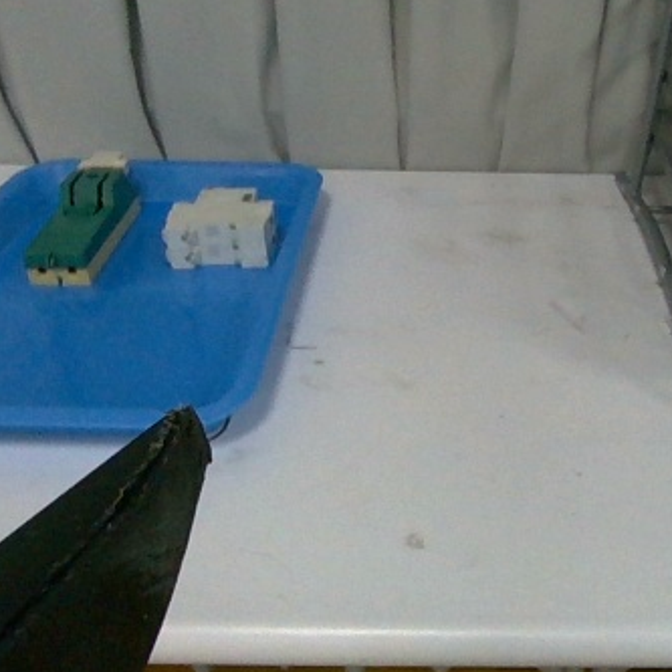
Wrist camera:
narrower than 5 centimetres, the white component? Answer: no
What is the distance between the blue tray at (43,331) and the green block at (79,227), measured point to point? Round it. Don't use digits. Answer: ten centimetres
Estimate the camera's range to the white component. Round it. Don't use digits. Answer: sixty centimetres
